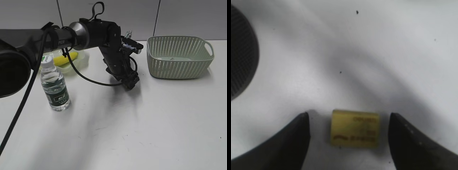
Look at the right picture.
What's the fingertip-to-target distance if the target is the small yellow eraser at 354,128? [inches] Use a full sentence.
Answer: The Euclidean distance from the gripper fingertips to the small yellow eraser at 354,128 is 0.2 inches.
